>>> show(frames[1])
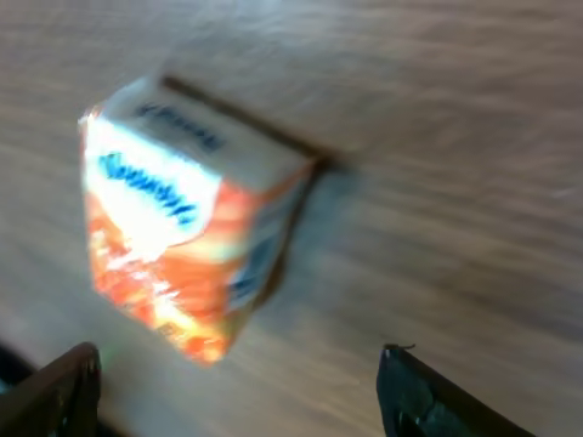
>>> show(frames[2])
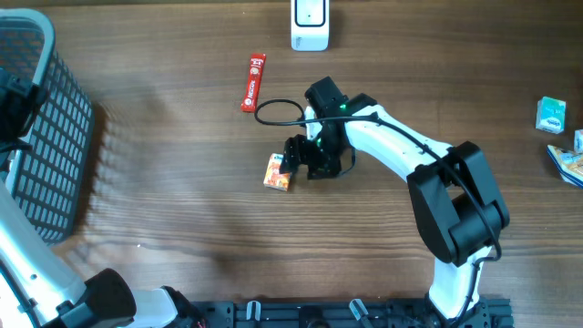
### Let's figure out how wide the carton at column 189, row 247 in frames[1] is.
~7 cm

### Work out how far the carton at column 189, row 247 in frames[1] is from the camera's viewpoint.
~9 cm

